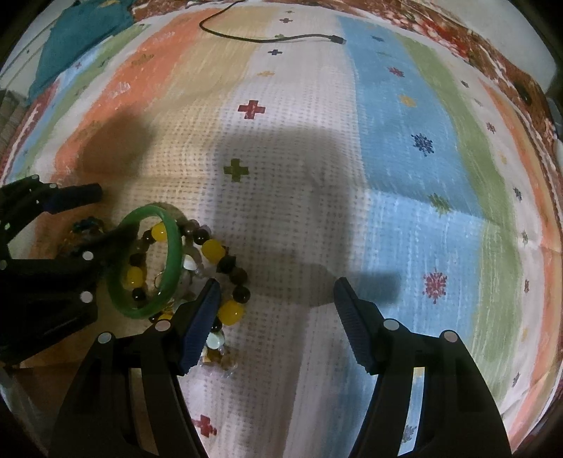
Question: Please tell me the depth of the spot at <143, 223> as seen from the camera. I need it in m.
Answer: The camera is 0.125 meters from the spot at <143, 223>.

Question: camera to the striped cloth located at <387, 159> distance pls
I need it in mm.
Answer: Its depth is about 137 millimeters.

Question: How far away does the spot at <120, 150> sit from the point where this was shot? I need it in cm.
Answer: I'd estimate 14.0 centimeters.

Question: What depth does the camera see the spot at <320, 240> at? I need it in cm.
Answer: 11.9 centimeters, roughly.

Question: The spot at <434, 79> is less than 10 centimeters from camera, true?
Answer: no

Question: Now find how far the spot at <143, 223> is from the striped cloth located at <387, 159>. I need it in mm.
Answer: About 176 millimeters.

